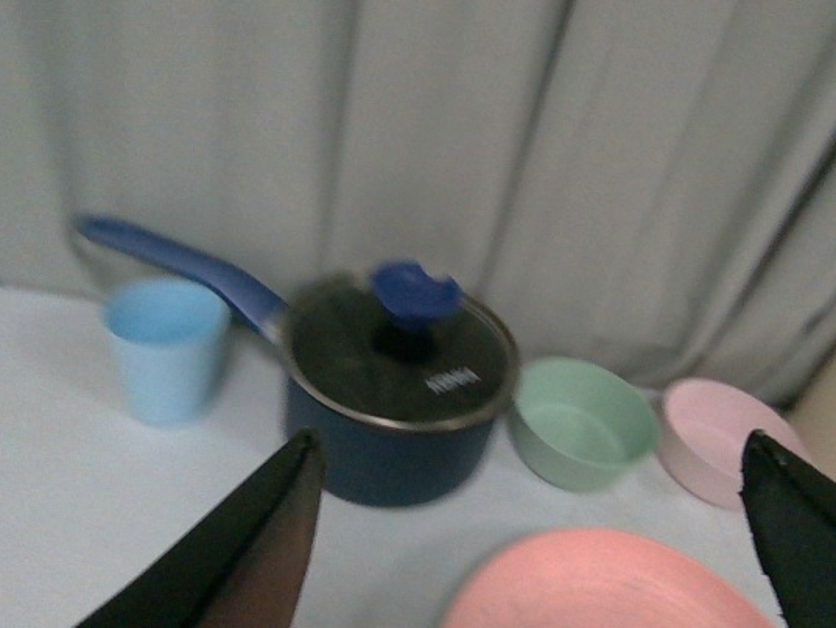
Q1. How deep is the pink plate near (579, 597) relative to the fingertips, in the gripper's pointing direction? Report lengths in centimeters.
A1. 16.5 cm in the pointing direction.

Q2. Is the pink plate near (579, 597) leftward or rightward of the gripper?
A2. Right!

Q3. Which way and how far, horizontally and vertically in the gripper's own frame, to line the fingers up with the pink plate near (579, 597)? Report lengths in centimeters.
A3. Go 6.4 cm right and 28.3 cm down.

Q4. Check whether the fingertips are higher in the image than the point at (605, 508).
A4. Yes.

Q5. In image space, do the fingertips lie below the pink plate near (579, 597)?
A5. No.

